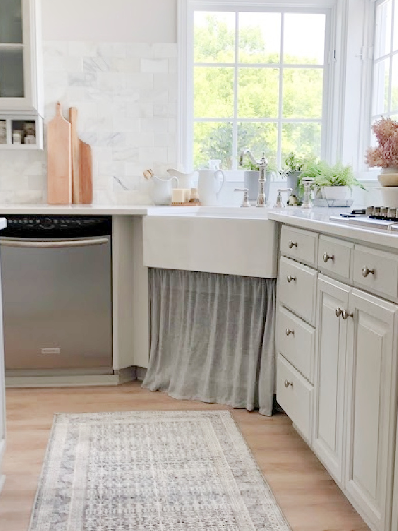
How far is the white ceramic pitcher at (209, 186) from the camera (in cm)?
420.7
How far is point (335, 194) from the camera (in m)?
3.71
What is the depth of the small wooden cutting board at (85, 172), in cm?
423.8
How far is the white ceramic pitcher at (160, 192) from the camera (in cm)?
420.3
